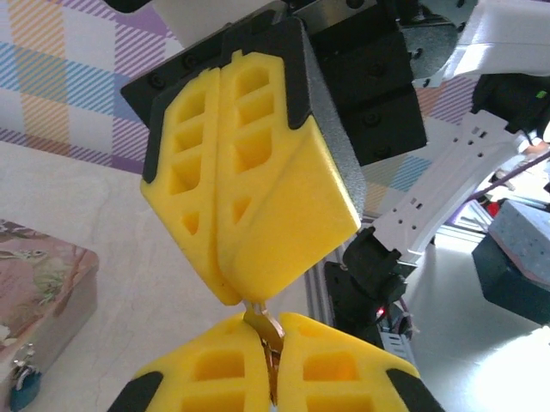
est. distance point (241, 391) to the key located at (265, 330): 22mm
further back: the key located at (265, 330) or the light padlock located at (21, 386): the light padlock
point (451, 299) camera range: 629mm
distance camera to point (310, 262): 77mm
the light padlock located at (21, 386) / point (451, 299) distance: 653mm
